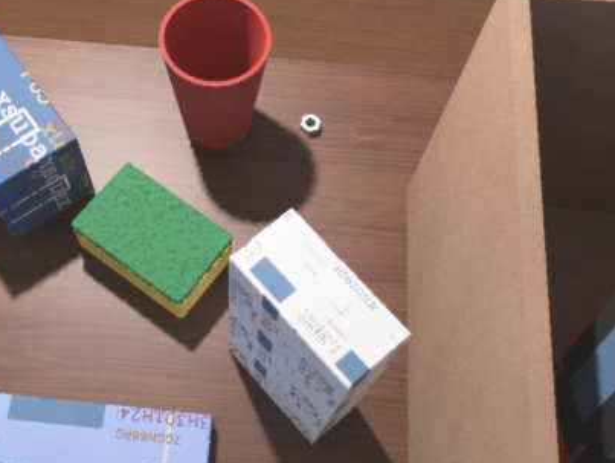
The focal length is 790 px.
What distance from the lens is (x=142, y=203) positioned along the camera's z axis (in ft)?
1.752

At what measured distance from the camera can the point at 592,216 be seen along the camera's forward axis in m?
0.599

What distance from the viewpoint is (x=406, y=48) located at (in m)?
1.623

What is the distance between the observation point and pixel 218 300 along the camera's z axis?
54.8 cm

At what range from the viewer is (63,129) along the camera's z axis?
1.665 ft

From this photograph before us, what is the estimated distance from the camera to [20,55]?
613 mm

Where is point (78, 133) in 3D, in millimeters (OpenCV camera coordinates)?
(-171, -72, 590)

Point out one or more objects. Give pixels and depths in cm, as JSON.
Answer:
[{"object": "cup", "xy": [215, 54], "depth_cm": 57.8}]

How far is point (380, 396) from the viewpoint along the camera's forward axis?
53.2 centimetres

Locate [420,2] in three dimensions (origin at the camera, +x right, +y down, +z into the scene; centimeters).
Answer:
(22.3, -45.5, 167.1)

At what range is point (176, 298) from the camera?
509 mm
